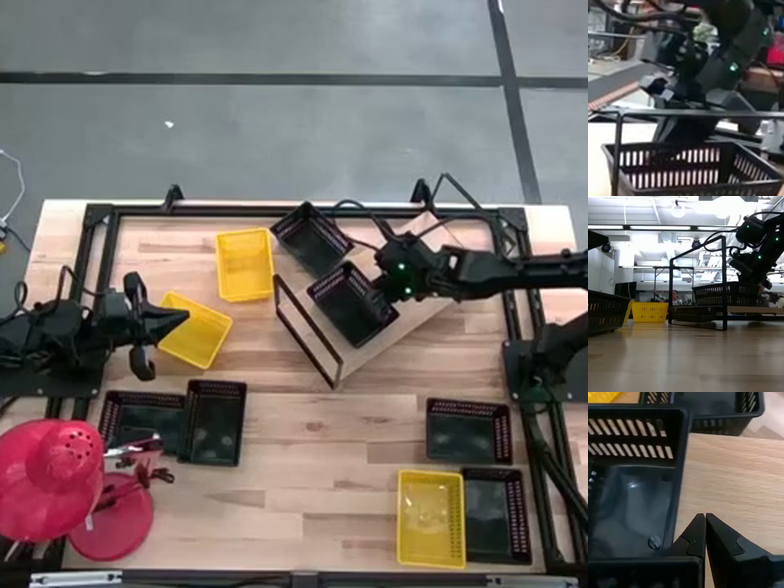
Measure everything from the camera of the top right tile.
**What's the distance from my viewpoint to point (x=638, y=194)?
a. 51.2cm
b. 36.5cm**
b.

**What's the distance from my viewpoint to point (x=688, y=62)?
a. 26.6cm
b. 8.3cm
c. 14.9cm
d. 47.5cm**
d.

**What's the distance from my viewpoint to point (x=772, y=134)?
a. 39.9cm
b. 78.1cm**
b.

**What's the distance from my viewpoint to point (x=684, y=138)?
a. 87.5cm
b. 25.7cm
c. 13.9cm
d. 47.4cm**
d.

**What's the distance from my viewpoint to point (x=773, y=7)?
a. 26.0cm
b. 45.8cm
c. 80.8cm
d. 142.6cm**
b.

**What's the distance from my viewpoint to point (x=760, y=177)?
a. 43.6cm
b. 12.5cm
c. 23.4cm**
a.

